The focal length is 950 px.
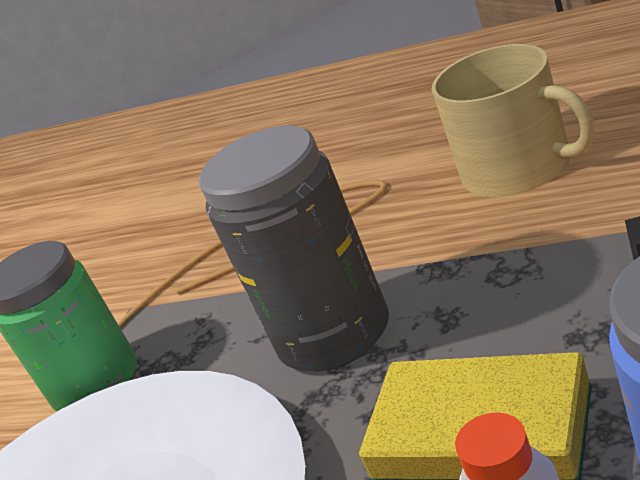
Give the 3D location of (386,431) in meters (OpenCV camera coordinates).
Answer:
(0.036, 0.105, 0.519)

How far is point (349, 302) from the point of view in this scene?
23.57 inches

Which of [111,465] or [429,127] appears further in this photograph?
[429,127]

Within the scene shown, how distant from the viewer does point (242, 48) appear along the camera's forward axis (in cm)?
386.5

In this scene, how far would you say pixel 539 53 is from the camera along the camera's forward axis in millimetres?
713

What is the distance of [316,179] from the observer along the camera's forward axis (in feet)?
1.858

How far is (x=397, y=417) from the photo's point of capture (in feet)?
1.721

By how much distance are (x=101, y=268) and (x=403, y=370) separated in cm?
39.6

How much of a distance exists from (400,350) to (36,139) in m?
0.765

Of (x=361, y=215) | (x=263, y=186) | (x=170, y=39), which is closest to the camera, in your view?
(x=263, y=186)

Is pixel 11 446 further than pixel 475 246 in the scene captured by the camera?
No

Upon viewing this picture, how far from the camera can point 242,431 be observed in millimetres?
583

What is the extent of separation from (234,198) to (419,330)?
0.160m

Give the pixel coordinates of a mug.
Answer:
(510,122)

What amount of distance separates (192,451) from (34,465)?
0.115m

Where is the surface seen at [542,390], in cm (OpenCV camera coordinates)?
(11.8, 8.0, 50.3)

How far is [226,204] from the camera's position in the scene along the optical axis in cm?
56.0

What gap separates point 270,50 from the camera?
3.824 metres

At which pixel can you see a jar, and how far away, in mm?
(61, 325), 640 mm
